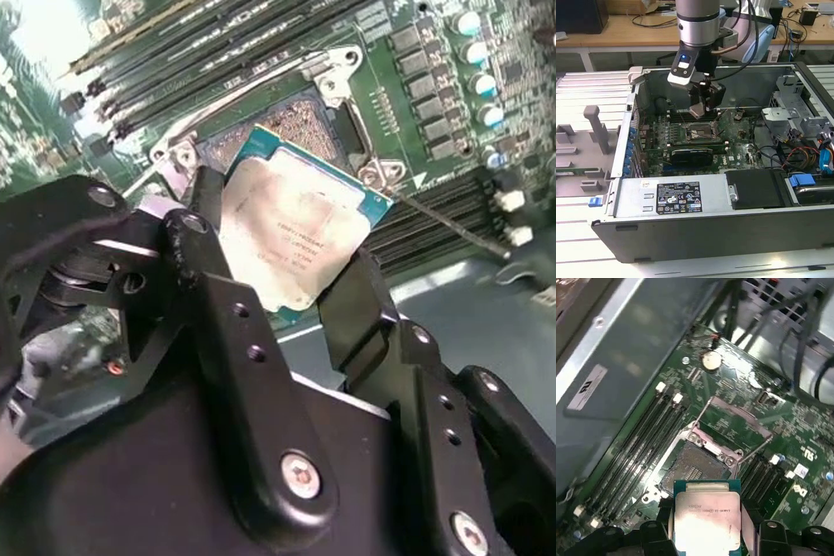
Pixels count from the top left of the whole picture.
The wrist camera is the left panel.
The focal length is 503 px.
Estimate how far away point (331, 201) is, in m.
0.144
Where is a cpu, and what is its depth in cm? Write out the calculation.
Position in the image: (290, 242)
Opposite edges: (222, 191), (345, 264)
Span in pixels = √((345 − 222)² + (264 − 191)²) = 143 px
Real span ≈ 4.3 cm
Depth = focal length × real span / span in pixels = 503 × 4.3 / 143 = 15.1 cm
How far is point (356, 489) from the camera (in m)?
0.075
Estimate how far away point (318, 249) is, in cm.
15.1
